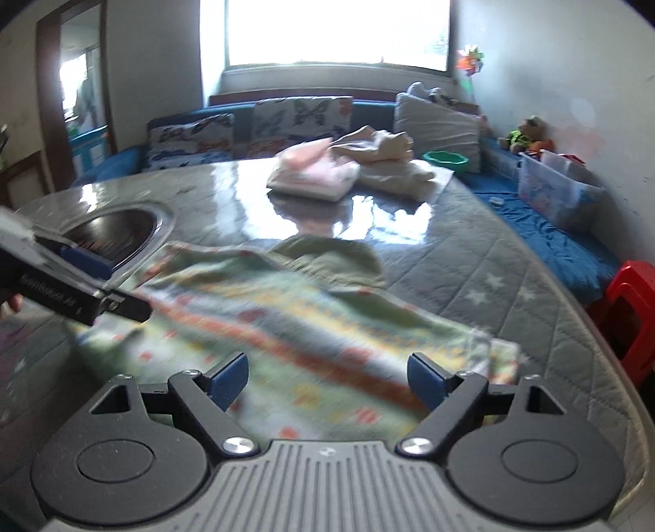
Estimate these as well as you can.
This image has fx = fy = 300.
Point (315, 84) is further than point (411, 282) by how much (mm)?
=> 1841
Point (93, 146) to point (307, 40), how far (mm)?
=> 2583
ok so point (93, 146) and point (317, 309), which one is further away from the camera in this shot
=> point (93, 146)
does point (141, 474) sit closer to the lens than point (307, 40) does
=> Yes
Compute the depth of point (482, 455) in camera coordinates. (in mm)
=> 47
